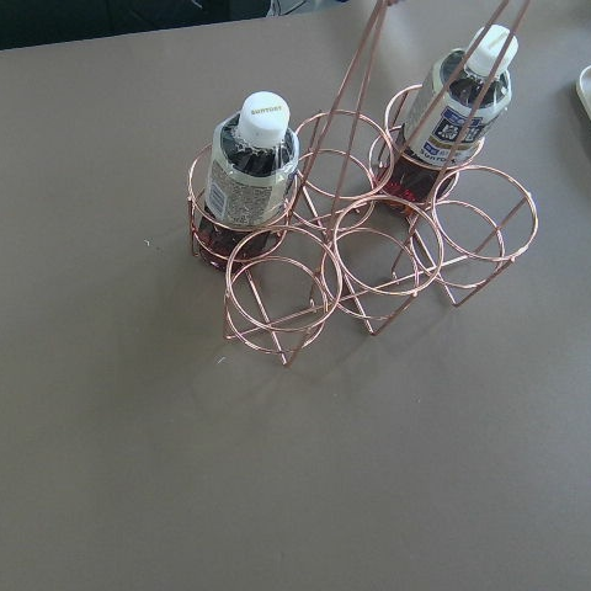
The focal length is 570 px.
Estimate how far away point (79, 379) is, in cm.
50.1
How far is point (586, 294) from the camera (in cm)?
56.5
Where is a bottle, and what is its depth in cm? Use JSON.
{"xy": [254, 165], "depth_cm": 37.5}
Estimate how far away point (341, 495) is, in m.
0.481
